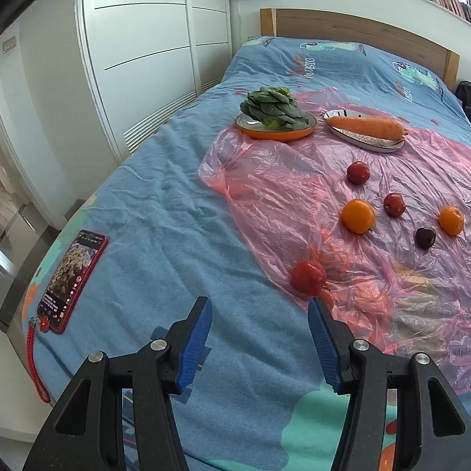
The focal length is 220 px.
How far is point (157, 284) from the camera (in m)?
0.223
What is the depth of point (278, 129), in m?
0.408
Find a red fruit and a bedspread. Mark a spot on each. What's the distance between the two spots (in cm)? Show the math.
Red fruit: pixel (307, 277), depth ≈ 20.1 cm
Bedspread: pixel (155, 217), depth ≈ 28.2 cm
Offset across the image ≈ 19.8 cm
Depth offset = 28.2 - 20.1 = 8.1 cm
Distance = √(offset across the image² + depth offset²) = √(19.8² + 8.1²) = 21.4 cm
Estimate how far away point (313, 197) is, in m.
0.264
